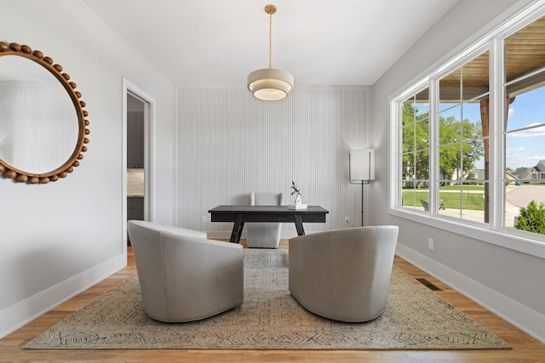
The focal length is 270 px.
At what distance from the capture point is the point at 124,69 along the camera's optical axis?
3164mm

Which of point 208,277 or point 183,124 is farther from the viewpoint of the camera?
point 183,124

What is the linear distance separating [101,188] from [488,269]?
3480mm

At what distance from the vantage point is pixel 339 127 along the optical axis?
15.4 feet

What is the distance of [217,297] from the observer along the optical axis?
1873 mm

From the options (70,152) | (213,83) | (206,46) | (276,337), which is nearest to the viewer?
(276,337)

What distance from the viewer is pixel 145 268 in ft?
5.89

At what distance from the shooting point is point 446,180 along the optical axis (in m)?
2.80

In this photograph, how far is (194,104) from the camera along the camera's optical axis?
4.66 m

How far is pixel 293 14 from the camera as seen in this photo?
8.58 ft

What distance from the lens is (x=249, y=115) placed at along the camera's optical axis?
4.66 meters

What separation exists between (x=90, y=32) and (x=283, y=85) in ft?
6.14

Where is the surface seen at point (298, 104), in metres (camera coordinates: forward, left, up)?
(4.67, -0.44, 1.32)

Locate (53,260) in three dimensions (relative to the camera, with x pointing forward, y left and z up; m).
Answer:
(2.13, 1.71, -0.62)

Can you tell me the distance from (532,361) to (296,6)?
9.93ft

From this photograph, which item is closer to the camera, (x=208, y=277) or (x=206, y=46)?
(x=208, y=277)

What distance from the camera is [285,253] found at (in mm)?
3713

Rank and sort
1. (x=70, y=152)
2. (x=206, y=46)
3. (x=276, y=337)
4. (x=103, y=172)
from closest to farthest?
(x=276, y=337) → (x=70, y=152) → (x=103, y=172) → (x=206, y=46)

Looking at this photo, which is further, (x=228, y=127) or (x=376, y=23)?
(x=228, y=127)

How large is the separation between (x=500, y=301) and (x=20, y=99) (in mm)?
3670

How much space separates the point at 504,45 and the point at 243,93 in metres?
3.45

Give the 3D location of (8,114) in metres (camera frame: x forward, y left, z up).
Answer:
(1.79, 1.73, 0.44)

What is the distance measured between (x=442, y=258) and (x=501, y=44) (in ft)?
6.28
